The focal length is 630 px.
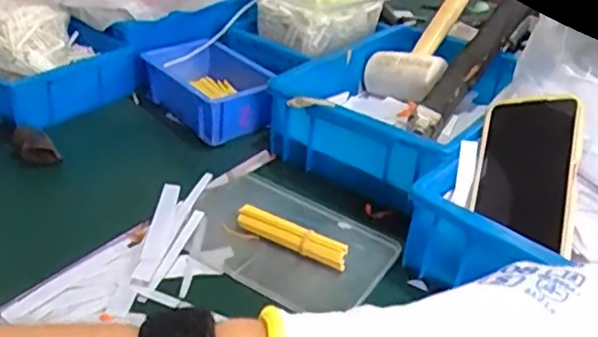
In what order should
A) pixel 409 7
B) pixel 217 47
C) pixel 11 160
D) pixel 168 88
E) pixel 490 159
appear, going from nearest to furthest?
pixel 490 159 → pixel 11 160 → pixel 168 88 → pixel 217 47 → pixel 409 7

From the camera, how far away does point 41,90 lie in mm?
633

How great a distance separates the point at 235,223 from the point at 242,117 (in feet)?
0.478

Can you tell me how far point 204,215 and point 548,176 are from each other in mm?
286

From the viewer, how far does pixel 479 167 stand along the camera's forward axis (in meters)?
0.532

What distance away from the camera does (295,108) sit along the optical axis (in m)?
0.584

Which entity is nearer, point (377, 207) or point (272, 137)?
point (377, 207)

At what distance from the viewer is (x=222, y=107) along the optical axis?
2.050 feet

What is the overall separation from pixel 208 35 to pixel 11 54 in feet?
0.735

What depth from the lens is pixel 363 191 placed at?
1.932 feet

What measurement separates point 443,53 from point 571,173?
0.913ft

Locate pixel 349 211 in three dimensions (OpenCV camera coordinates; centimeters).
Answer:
(4.9, 4.1, 60.2)

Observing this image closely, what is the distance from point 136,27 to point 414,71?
12.13 inches

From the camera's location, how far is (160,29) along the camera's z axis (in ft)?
2.308

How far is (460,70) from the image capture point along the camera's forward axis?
26.38 inches

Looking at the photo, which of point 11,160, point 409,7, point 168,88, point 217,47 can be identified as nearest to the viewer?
point 11,160

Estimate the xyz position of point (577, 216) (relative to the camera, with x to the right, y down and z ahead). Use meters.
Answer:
(0.211, 0.036, 0.475)

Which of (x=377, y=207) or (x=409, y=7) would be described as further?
(x=409, y=7)

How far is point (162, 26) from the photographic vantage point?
2.315 ft

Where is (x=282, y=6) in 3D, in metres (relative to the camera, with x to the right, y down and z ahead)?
(-0.019, -0.189, 0.731)

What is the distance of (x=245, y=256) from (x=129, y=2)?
0.329 metres

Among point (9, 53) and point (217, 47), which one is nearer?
point (9, 53)

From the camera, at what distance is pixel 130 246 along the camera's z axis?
509 millimetres
